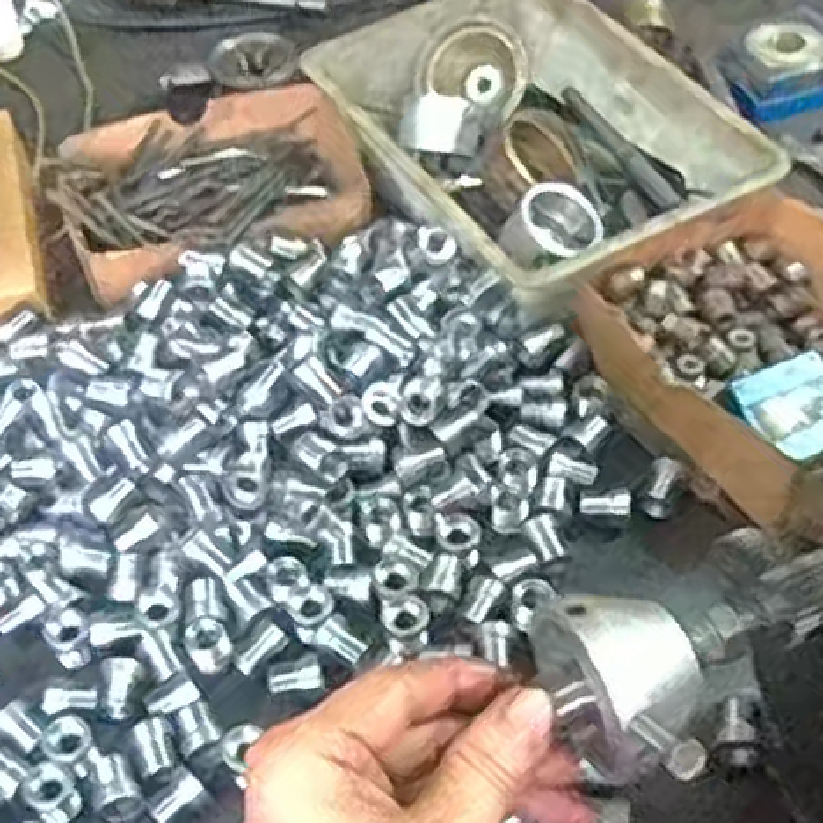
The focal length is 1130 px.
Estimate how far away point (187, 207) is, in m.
0.661
